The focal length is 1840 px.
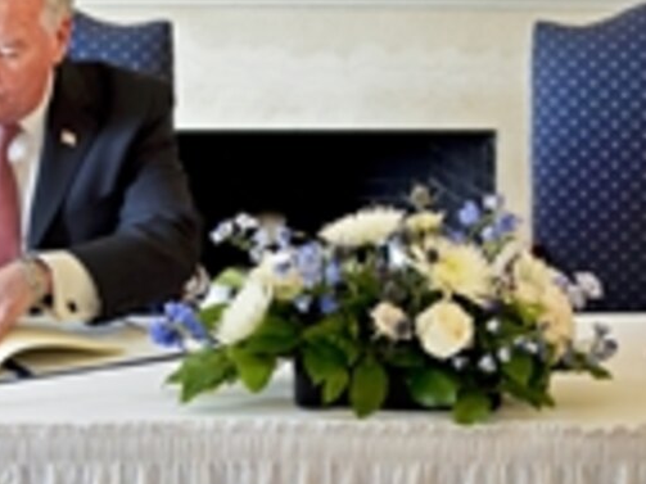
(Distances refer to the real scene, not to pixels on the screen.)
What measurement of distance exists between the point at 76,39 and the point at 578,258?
0.93 m

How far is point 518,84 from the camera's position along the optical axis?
4.26 m

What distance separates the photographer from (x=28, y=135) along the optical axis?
8.28 feet

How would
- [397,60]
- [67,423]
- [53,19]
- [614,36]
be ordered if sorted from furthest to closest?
[397,60]
[614,36]
[53,19]
[67,423]

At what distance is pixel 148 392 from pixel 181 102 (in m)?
2.37

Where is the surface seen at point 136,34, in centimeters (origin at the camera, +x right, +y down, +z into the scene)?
(-30, -34, 303)

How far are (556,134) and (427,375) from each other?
4.60ft

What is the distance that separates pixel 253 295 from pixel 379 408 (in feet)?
0.57

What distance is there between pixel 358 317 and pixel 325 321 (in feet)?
0.11

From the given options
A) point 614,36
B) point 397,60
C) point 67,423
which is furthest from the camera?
point 397,60

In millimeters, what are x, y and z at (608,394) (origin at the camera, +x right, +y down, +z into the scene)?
(304, 163, 1950)

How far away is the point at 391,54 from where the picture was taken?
4249 mm

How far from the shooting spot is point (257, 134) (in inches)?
171

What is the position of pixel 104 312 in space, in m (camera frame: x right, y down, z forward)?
(-0.27, 0.09, 2.30)

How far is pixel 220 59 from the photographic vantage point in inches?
167

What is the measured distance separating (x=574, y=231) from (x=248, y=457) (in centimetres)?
149

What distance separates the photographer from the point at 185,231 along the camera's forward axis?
8.19ft

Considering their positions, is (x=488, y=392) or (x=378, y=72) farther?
(x=378, y=72)

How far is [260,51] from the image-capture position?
425 cm

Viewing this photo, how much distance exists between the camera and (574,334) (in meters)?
1.95

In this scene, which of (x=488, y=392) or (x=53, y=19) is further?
(x=53, y=19)

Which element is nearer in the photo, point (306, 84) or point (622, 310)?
point (622, 310)

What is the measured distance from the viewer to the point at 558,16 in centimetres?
421
